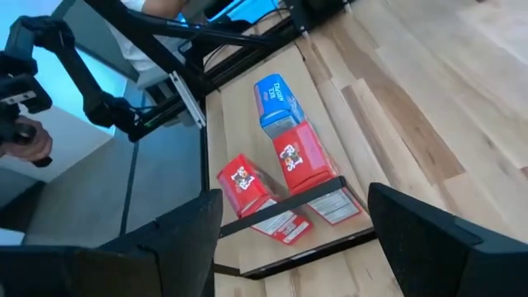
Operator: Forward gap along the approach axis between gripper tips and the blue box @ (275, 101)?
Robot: about 21.7 centimeters
